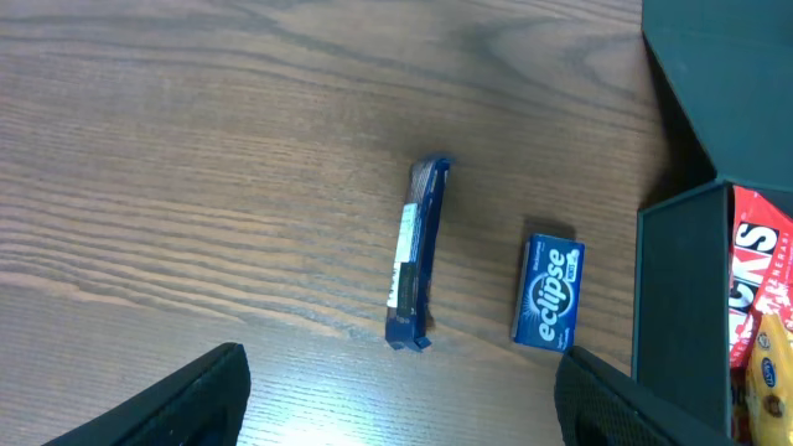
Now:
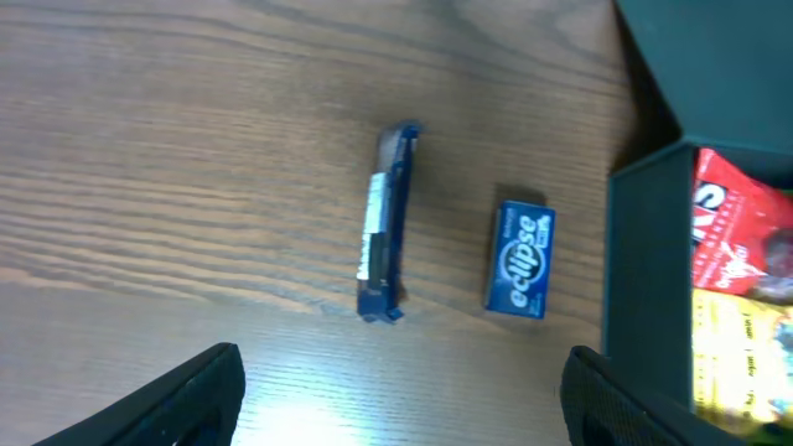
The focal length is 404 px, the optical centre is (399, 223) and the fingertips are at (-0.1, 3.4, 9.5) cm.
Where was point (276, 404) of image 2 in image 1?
[303, 427]
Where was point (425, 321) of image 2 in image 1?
[452, 350]
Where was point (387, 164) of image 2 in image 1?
[419, 195]
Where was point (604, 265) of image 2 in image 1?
[633, 301]
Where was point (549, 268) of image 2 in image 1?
[578, 302]
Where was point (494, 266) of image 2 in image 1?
[523, 299]
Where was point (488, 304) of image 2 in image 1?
[516, 336]
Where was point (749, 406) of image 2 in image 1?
out of view
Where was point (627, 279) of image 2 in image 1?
[658, 316]
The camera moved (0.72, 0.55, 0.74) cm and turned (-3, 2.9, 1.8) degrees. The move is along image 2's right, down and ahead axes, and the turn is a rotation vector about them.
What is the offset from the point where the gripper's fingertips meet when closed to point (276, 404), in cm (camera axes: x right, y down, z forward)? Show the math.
Match in image 1: (303, 427)
Lens distortion: small
With the camera's turn undone = (303, 427) rotated by (3, -2.9, -1.8) degrees = (290, 407)
Shift in x = 290 − 276 = 14 px
Pixels from centre = 290 − 399 = -109 px
Depth = (focal length × move right − pixels from centre × move ahead) / shift = (404 × 0.72 − (-109) × 0.74) / 14 = (290.88 − (-80.66)) / 14 = 371.54 / 14 = 26.5 cm
Right of the camera = (x − centre x) × depth / focal length = (276 − 399) × 26.5 / 404 = -8.1 cm
Down from the camera = (y − centre y) × depth / focal length = (404 − 223) × 26.5 / 404 = 11.9 cm
Offset = (right, down, depth) − fingertips = (-8.1, 11.9, 26.5) − (-0.1, 3.4, 9.5) = (-8.0, 8.5, 17.0) cm
Between the fingers? no
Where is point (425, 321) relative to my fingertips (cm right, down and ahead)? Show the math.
Match in image 1: (452, 350)
Lens distortion: small
With the camera's turn undone = (452, 350) rotated by (3, -2.9, -1.8) degrees = (434, 325)
Shift in x = 434 − 425 = 9 px, too small to triangulate
Estimated depth ≈ 28.7 cm
Right of the camera = (x − centre x) × depth / focal length = (425 − 399) × 28.7 / 404 = 1.8 cm
Down from the camera = (y − centre y) × depth / focal length = (321 − 223) × 28.7 / 404 = 7.0 cm
Offset = (right, down, depth) − fingertips = (1.8, 7.0, 28.7) − (-0.1, 3.4, 9.5) = (1.9, 3.6, 19.2) cm
Between the fingers? no
